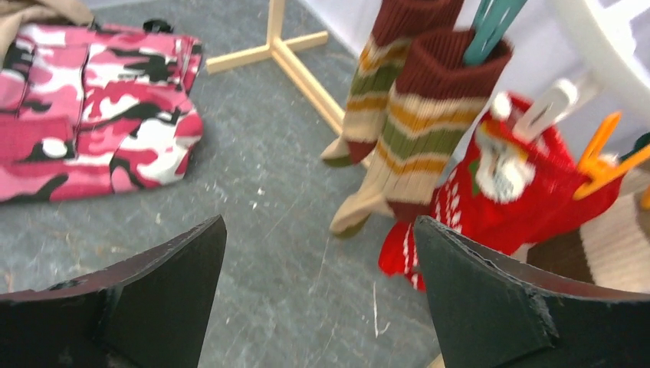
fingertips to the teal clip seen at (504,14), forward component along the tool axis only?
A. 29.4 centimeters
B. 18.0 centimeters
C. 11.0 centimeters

C.

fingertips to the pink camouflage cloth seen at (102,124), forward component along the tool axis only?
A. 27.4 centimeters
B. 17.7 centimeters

A.

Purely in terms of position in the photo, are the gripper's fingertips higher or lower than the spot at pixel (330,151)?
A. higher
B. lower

B.

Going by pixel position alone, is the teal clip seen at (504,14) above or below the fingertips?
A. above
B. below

A.

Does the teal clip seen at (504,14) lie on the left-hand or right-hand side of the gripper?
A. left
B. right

B.

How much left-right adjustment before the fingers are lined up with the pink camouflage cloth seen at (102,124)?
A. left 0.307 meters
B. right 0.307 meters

A.

